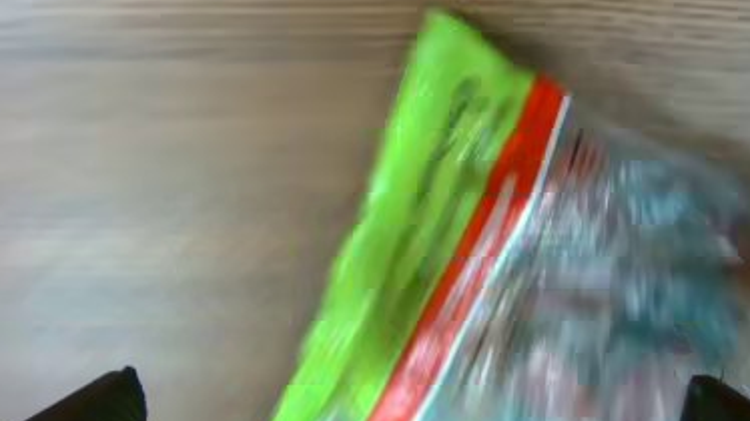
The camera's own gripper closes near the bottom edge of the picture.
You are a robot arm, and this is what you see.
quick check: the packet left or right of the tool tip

right

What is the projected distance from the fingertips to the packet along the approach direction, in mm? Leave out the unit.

34

